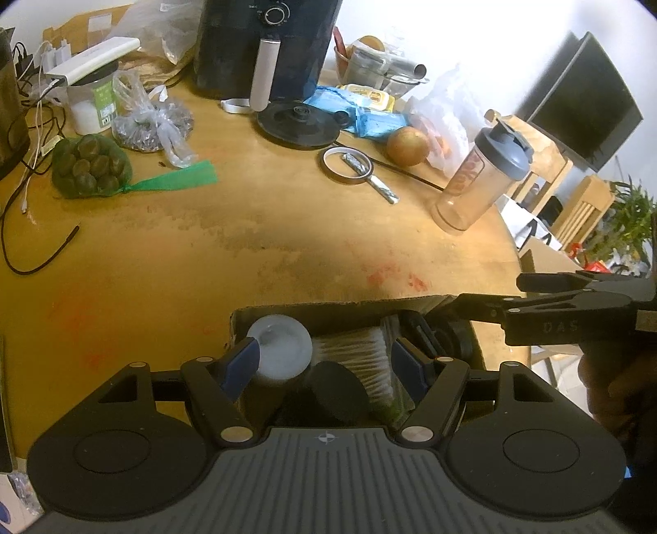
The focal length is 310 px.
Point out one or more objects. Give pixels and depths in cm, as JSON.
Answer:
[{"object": "cardboard box", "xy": [328, 306], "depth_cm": 23.4}, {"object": "black cap", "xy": [338, 390], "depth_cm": 19.4}, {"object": "white round lid", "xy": [279, 345], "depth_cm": 21.4}]

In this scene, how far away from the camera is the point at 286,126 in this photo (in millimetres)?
428

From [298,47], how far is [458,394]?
1.685 ft

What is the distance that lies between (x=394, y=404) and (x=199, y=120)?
1.517ft

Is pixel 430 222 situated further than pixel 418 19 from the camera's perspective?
No

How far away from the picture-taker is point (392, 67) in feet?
1.516

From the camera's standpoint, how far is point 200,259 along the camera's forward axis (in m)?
0.296

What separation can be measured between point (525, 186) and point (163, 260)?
2.649ft

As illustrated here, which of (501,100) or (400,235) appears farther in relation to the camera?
(501,100)

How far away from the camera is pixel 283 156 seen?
1.368ft

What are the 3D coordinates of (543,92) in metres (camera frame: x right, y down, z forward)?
(0.822, -0.690, 0.796)

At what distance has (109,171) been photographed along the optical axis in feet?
0.917

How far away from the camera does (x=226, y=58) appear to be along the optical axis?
0.383 m

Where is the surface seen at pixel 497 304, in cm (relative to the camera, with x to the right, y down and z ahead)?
(12.0, 2.1, 19.3)

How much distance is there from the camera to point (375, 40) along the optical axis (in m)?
0.460

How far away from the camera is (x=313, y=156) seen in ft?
1.417

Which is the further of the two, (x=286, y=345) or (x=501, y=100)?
(x=501, y=100)

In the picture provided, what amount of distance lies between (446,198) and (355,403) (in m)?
0.327
